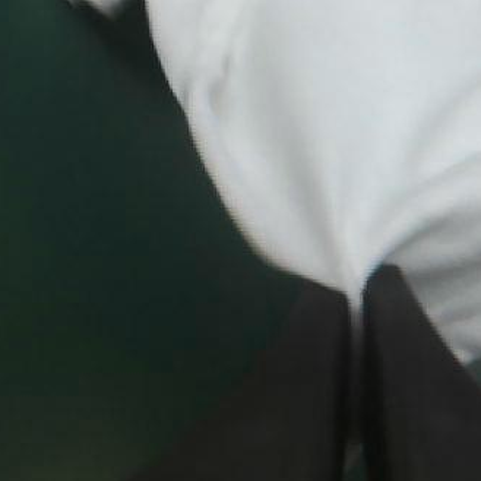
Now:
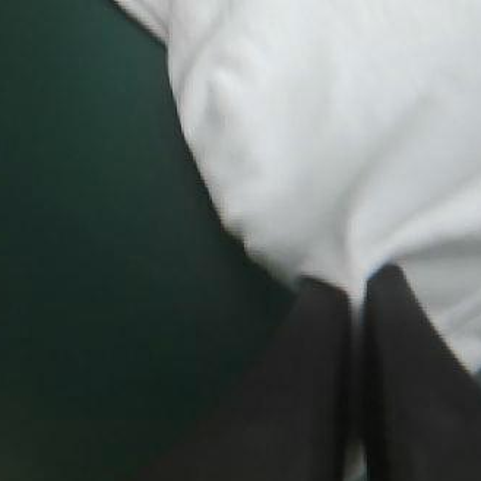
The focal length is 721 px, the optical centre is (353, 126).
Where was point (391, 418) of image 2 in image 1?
on the gripper
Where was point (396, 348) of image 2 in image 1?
on the gripper
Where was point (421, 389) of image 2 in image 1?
on the gripper
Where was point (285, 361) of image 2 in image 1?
on the gripper
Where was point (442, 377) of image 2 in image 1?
on the gripper
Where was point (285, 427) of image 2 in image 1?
on the gripper
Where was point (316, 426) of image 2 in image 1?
on the gripper
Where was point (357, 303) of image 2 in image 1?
on the gripper
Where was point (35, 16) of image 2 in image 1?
out of view
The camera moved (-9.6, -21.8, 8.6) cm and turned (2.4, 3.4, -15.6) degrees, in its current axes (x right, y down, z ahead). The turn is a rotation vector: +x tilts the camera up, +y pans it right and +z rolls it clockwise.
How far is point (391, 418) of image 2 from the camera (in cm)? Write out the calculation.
In image 1: it moves with the camera, so can't triangulate
Estimated depth ≈ 7.5 cm
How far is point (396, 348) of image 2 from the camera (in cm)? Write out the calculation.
In image 1: it moves with the camera, so can't triangulate
Estimated depth ≈ 8.8 cm
